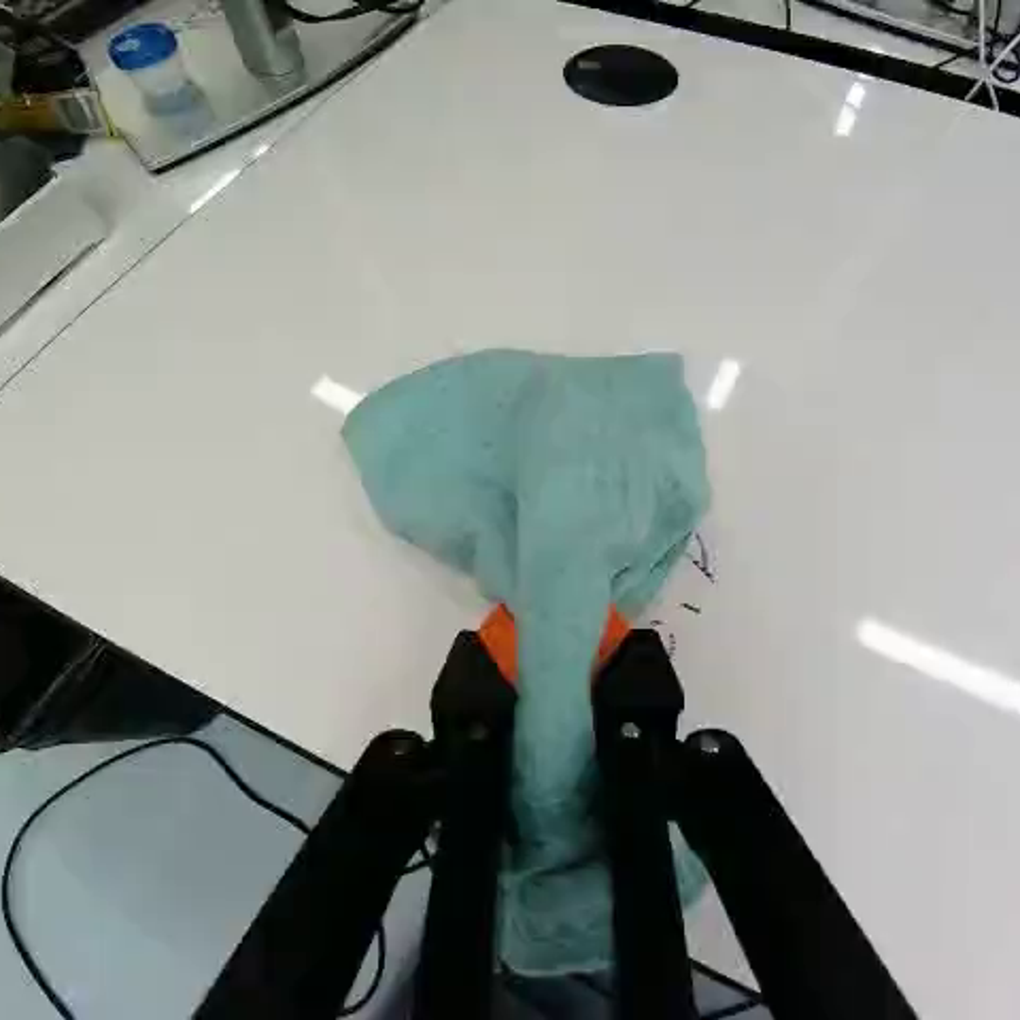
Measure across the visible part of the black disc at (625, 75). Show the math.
Physical span ≈ 8.8 cm
Endpoints: (564, 75), (676, 75)
Span in pixels = 676 - 564 = 112 px
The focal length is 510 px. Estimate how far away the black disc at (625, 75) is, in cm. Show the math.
Distance from the camera = focal length * physical span / span in pixels = 510 * 8.8 / 112 = 40.1 cm
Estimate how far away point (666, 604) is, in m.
0.217
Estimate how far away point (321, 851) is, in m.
0.099
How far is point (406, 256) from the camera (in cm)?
30.6
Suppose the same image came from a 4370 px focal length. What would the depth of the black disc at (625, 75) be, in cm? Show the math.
Distance from the camera = focal length * physical span / span in pixels = 4370 * 8.8 / 112 = 343.4 cm
